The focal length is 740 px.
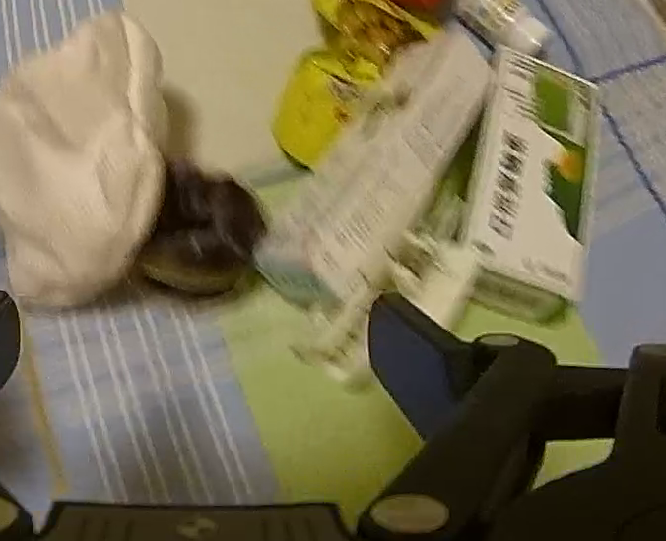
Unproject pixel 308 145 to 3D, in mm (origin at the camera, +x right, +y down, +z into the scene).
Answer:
(-10, -54, 312)

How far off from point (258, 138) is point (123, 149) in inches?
3.72

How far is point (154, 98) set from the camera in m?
0.253

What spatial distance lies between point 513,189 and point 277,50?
0.131 m

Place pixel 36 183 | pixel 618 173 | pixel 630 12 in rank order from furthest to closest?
pixel 630 12
pixel 618 173
pixel 36 183

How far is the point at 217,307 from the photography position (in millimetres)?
287

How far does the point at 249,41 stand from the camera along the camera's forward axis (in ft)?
1.103

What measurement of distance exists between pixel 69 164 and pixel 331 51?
13.5 cm

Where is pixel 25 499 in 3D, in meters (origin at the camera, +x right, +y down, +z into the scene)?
(-0.108, 0.089, 0.246)

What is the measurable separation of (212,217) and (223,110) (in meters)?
0.071

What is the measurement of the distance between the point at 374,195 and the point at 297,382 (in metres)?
0.078

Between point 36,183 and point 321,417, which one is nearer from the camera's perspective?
point 36,183

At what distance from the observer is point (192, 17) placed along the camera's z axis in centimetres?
33.5

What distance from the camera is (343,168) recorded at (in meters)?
0.278

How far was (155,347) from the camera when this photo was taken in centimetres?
27.7

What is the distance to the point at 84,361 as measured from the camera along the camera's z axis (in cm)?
26.9

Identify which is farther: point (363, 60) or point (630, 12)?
point (630, 12)

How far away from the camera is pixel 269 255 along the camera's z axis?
0.269 metres

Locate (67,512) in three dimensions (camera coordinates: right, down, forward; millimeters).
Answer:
(-23, 24, 63)

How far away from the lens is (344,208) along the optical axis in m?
0.259

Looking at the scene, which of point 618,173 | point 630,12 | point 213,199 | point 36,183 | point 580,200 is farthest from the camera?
point 630,12

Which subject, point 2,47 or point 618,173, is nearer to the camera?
point 2,47
